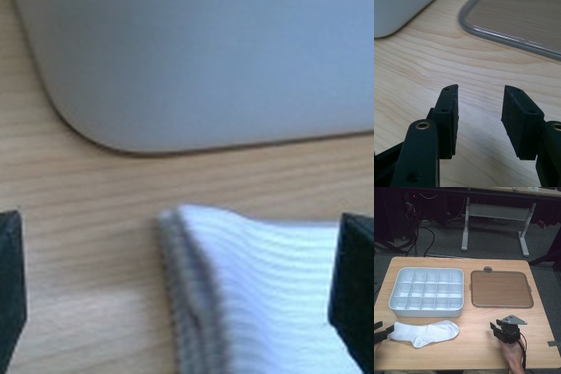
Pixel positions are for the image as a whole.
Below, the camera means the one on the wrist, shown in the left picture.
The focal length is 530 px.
Depth reading at point <230, 8> in inches?
~6.5 inches.
farther from camera: point <323, 15> than point <368, 111>?
No.
Between point <370, 159> and point <287, 86>, which is at greater depth?
Point <370, 159>.
Need the closer of point <201, 184> and point <250, 25> to the camera.
Point <250, 25>.
how far is it point <287, 86> to point <323, 15>
Give it in inches.
~1.3 inches.
Taking depth into account, what's the distance between point <250, 25> and point <370, 159> in inches?
~5.3 inches.
